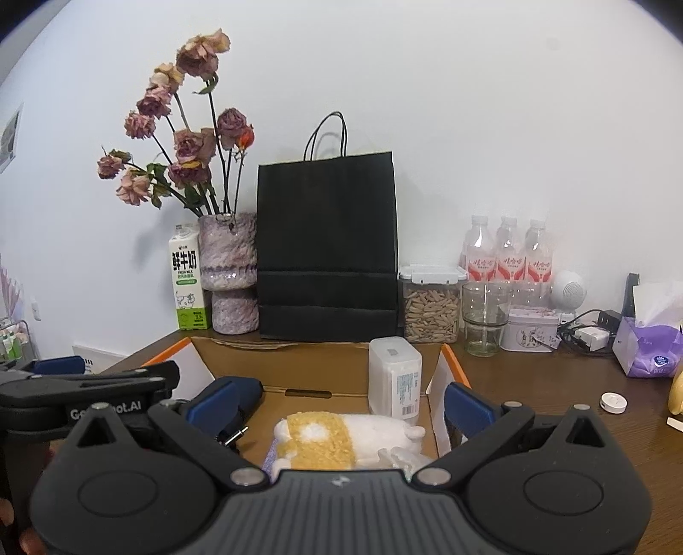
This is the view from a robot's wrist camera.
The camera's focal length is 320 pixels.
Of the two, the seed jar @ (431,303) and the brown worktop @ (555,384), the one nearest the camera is the brown worktop.
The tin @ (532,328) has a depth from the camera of 48.0 cm.
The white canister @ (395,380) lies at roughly 29.2 cm from the camera.
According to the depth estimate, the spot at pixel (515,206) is 55.5 cm from the camera.
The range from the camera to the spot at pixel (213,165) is 57.2 cm.
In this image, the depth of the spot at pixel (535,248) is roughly 53.5 cm.
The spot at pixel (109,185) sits 74.6 cm from the camera.
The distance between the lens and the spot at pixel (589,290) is 55.4 cm.
